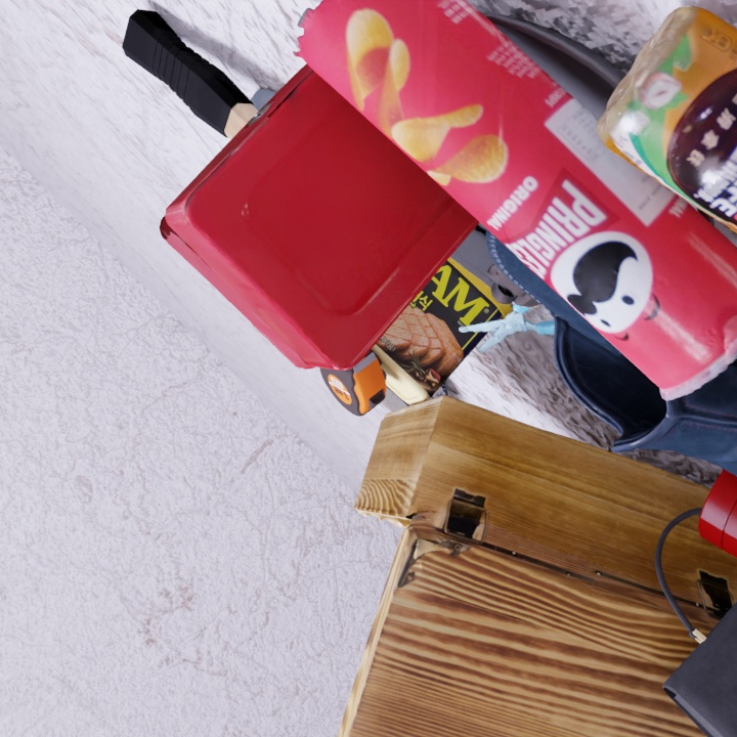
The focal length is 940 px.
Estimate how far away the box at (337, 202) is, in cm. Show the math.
Edge pixels: (226, 145), (404, 311)
Actual size ~ 13.2 cm
Size in the image = sqrt((404 - 226)**2 + (311 - 145)**2) = 243 px
Depth = focal length * actual size / size in the image = 940 * 13.2 / 243 = 51.1 cm
